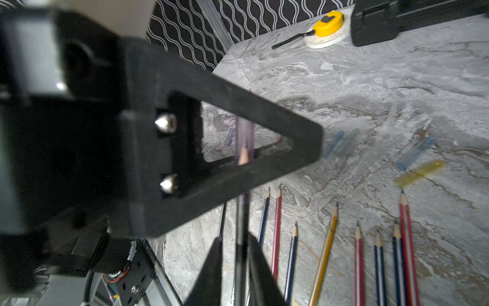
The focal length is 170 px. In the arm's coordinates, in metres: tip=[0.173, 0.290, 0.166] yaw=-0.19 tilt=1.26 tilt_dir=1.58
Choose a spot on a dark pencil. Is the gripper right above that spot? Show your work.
Dark pencil: pixel (287, 290)
Where the gripper would land: (237, 247)
Offset right in the picture ≈ 0.029 m
Offset up in the picture ≈ -0.020 m
Picture right, in the arm's axes = (cos(yaw), sin(yaw)) = (cos(-0.19), sin(-0.19)) = (0.982, -0.189)
Picture up, in the arm's axes = (-sin(yaw), cos(yaw)) = (0.189, 0.982)
Move = offset right · picture right + offset up · picture up = 0.029 · (0.982, -0.189) + (-0.020) · (0.189, 0.982) = (0.025, -0.025) m
Target = tip + move = (0.173, 0.290) + (0.025, -0.025) = (0.198, 0.265) m
Length of the move = √(0.025² + (-0.025)²) = 0.035 m
Lined up (within 0.02 m)? 0.035 ≥ 0.02, so no
